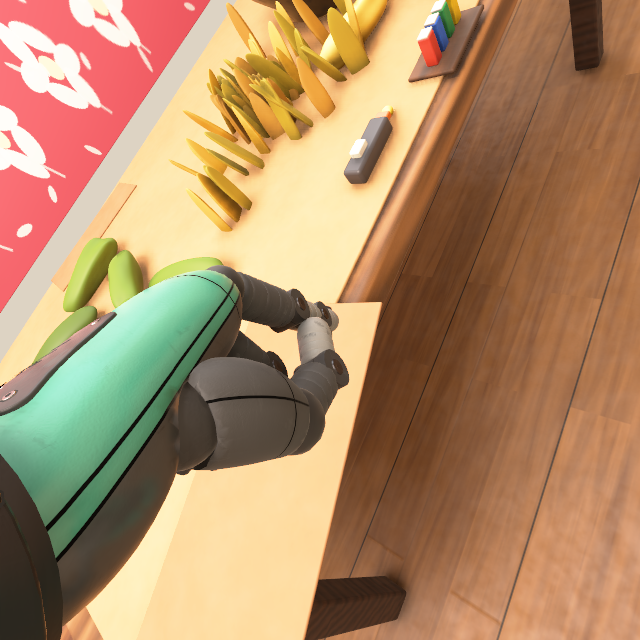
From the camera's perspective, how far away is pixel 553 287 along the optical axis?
3.674ft

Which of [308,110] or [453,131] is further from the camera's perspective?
[308,110]

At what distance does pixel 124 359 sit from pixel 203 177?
68.1 cm

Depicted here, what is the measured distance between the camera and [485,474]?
1009mm

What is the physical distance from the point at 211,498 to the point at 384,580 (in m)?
0.70

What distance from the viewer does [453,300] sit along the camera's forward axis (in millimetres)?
1271

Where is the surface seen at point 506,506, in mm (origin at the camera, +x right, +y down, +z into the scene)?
(440, 440, 956)

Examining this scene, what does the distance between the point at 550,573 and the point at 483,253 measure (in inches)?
33.98

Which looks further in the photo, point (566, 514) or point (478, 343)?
point (478, 343)

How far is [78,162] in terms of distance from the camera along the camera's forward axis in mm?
1452

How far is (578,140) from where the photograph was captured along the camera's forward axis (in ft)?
4.20

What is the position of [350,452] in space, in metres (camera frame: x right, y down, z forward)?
(0.093, 0.404, 1.235)

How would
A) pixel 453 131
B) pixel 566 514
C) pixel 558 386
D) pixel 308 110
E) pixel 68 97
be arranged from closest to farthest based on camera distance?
pixel 453 131
pixel 308 110
pixel 566 514
pixel 558 386
pixel 68 97

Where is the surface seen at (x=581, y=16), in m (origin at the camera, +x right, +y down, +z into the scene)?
(0.804, -0.933, 1.245)

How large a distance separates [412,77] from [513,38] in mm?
1402

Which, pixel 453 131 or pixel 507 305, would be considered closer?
pixel 453 131

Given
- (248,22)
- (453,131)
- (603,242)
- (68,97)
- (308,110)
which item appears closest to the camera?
(453,131)

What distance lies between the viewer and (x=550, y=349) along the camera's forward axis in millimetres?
1054

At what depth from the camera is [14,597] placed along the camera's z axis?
53 mm

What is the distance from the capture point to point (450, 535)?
99.2cm

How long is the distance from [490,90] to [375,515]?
1.60 m

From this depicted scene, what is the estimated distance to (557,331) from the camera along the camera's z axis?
41.89 inches

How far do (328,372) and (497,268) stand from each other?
48.08 inches
